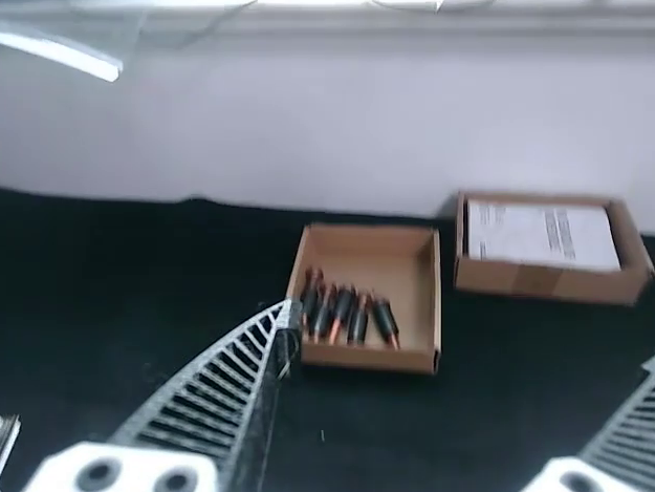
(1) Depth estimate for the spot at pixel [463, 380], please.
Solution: 451 millimetres
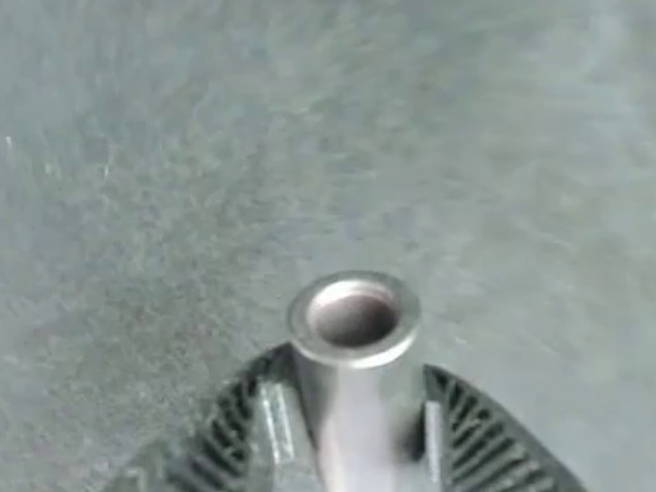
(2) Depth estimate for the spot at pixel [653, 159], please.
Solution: 177 millimetres
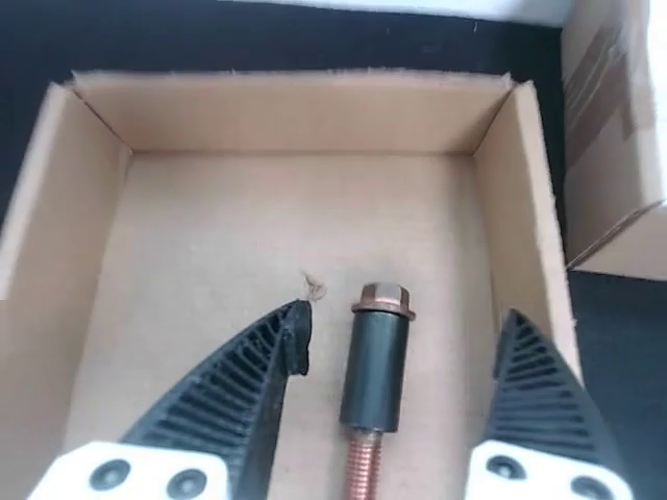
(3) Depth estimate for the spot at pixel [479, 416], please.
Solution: 153 millimetres
